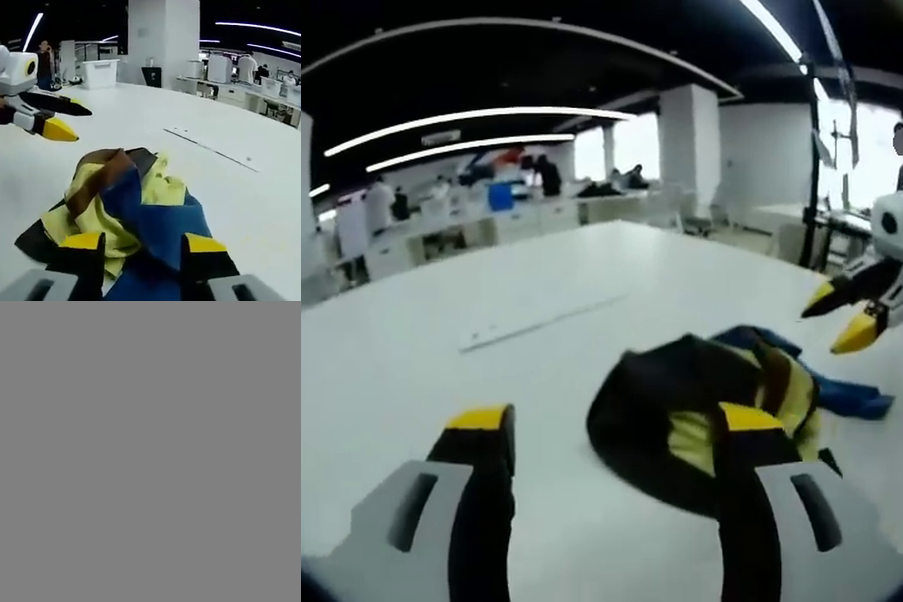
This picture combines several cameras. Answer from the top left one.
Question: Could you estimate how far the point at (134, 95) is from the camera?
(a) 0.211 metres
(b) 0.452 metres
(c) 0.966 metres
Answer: c

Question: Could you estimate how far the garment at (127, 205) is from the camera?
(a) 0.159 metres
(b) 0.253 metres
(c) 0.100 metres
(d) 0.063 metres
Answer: a

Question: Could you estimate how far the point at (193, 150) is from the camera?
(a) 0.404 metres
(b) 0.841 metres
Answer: a

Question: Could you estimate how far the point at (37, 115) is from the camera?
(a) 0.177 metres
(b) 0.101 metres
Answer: a

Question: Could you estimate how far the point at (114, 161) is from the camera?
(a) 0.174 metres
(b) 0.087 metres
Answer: a

